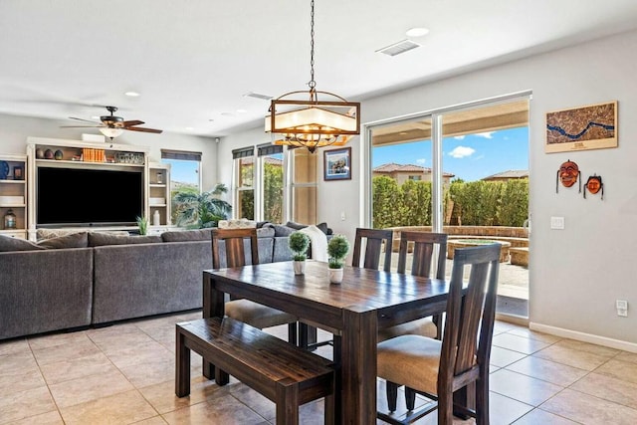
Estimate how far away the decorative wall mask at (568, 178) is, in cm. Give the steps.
Opposite edges: (568, 159), (568, 188)
True size ≈ 26.5 cm
Size in the image = 188 - 159 = 29 px
Focal length ≈ 420 px
Depth = focal length × true size / size in the image = 420 × 26.5 / 29 = 383.8 cm
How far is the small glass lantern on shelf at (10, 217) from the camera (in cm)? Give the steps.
Opposite edges: (10, 208), (10, 229)
True size ≈ 34.7 cm
Size in the image = 229 - 208 = 21 px
Depth = focal length × true size / size in the image = 420 × 34.7 / 21 = 694.0 cm
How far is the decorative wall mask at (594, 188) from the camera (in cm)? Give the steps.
Opposite edges: (600, 176), (600, 199)
True size ≈ 20.3 cm
Size in the image = 199 - 176 = 23 px
Depth = focal length × true size / size in the image = 420 × 20.3 / 23 = 370.7 cm
